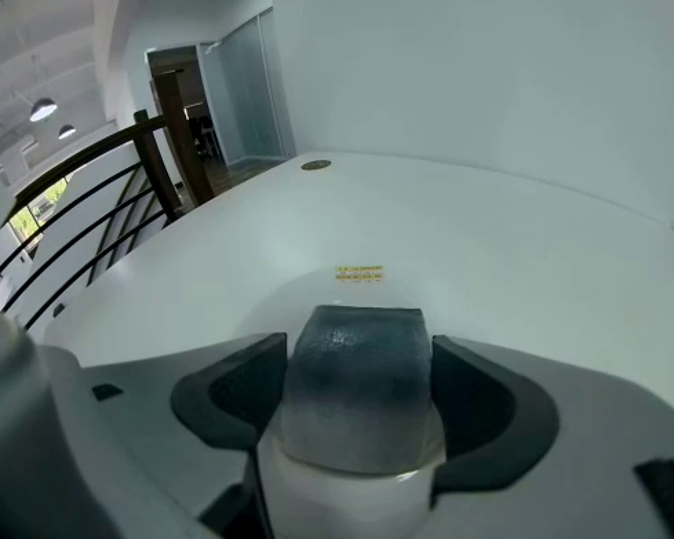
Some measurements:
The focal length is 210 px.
Input: What distance is pixel (480, 93) from the camera at?
1. 355 millimeters
2. 130 millimeters
3. 215 millimeters
Output: 3
Input: What distance is pixel (390, 72) from the camera at?
1. 269 millimeters
2. 168 millimeters
3. 431 millimeters
4. 105 millimeters
Output: 1
Input: What distance is pixel (218, 258) from the camera at?
1. 445 millimeters
2. 233 millimeters
3. 122 millimeters
Output: 2
Input: What distance is pixel (392, 117) from the camera at?
1. 211 millimeters
2. 331 millimeters
3. 518 millimeters
4. 135 millimeters
Output: 2
Input: What distance is pixel (480, 116) from the camera at?
1. 241 millimeters
2. 447 millimeters
Output: 1
Input: What distance is pixel (175, 240) from the camera at?
1. 143 millimeters
2. 73 millimeters
3. 546 millimeters
4. 279 millimeters
Output: 4
Input: Tell me the distance from the viewpoint to pixel (438, 66).
1. 221 millimeters
2. 113 millimeters
Output: 1
